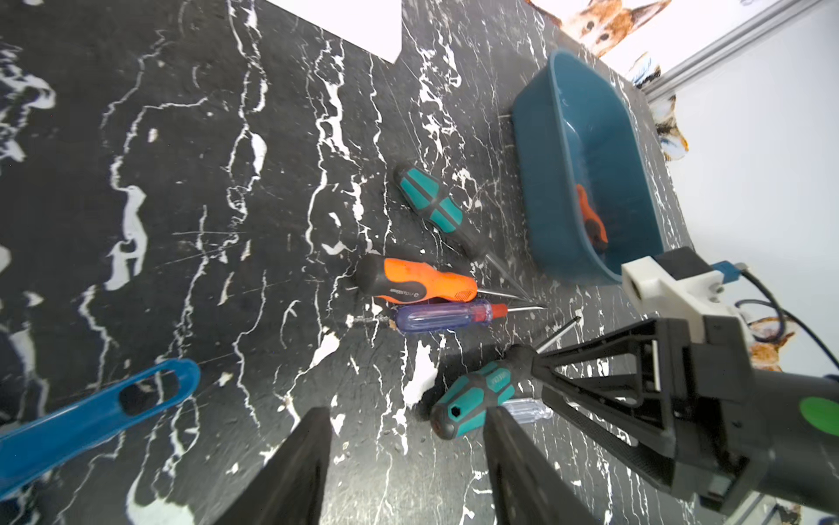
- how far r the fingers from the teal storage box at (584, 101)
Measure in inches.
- 17.5 inches
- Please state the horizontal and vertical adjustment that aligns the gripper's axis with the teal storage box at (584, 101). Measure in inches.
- right: 9.0 inches, then up: 3.4 inches
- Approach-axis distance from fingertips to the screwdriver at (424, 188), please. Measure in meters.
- 0.160 meters
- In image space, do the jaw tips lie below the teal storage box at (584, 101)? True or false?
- true
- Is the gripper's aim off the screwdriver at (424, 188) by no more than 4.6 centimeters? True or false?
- true
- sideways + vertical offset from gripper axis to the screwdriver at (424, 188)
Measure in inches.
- right: 0.4 inches, then up: 1.2 inches
